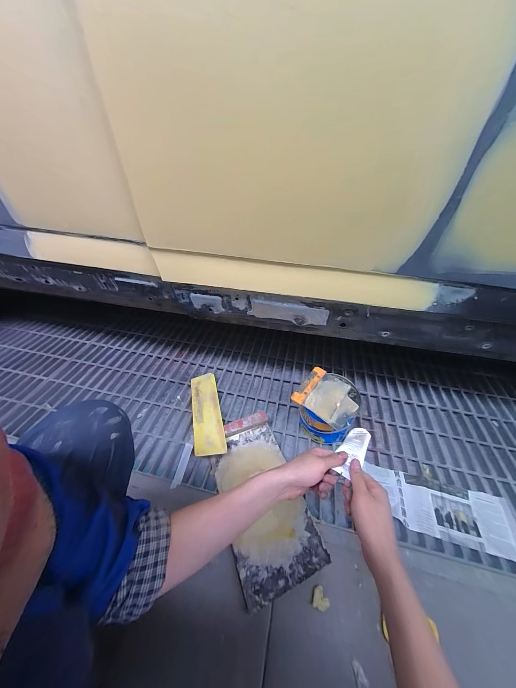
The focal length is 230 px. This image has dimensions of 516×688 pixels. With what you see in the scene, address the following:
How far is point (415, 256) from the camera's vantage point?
0.413m

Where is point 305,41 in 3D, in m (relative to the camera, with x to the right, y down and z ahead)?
(0.060, -0.380, 0.287)

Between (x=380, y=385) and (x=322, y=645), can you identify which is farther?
(x=380, y=385)

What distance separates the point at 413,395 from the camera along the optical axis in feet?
2.887

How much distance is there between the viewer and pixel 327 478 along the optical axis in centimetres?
39.3

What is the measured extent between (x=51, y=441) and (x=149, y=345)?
82.3 cm

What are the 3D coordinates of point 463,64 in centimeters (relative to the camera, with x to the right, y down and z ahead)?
(24.2, -32.8, 26.9)

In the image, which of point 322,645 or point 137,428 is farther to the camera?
point 137,428

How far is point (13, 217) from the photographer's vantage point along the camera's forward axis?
1.815 feet

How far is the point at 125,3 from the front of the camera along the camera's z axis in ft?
0.950

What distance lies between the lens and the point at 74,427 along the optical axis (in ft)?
1.011

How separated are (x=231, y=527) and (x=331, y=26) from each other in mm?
681

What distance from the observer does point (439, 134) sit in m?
0.313

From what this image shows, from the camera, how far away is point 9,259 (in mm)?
640

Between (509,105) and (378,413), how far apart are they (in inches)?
30.51

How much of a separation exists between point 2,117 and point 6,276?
48.4 centimetres

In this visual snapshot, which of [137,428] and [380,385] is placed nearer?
[137,428]

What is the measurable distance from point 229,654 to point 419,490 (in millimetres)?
558

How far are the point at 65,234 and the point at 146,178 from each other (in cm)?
28.5

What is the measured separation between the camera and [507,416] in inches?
32.16

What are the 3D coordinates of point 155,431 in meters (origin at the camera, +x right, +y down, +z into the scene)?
(-0.352, 0.298, 0.781)

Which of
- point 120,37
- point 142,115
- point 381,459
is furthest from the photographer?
point 381,459

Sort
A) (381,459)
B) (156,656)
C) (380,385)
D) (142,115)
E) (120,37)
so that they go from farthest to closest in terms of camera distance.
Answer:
1. (380,385)
2. (381,459)
3. (156,656)
4. (142,115)
5. (120,37)
